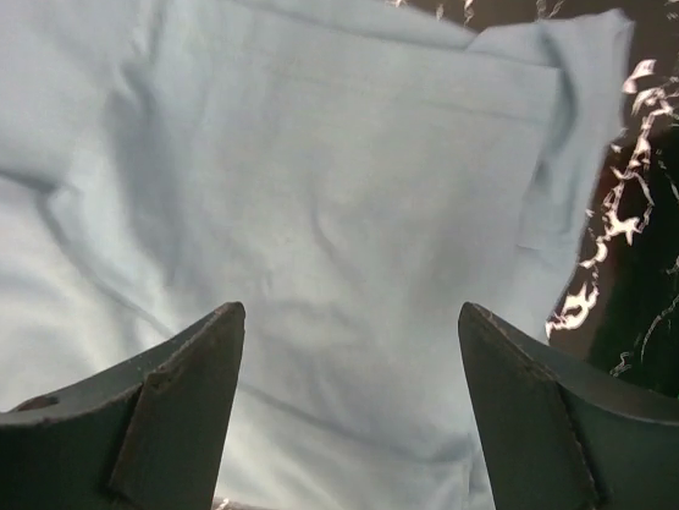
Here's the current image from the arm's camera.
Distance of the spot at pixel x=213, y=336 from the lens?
About 121 millimeters from the camera.
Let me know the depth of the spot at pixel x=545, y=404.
It's roughly 84 millimeters from the lens.
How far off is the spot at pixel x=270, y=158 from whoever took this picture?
Looks like 222 millimeters.
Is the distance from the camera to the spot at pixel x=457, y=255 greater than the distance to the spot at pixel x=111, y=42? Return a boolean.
true
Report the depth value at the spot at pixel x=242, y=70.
216 millimeters from the camera.
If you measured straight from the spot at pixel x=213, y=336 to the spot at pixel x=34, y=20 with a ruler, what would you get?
Roughly 174 millimeters in a straight line.
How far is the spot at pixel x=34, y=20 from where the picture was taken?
Close to 203 millimeters.
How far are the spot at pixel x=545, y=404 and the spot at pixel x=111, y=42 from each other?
Straight line: 217 millimeters.
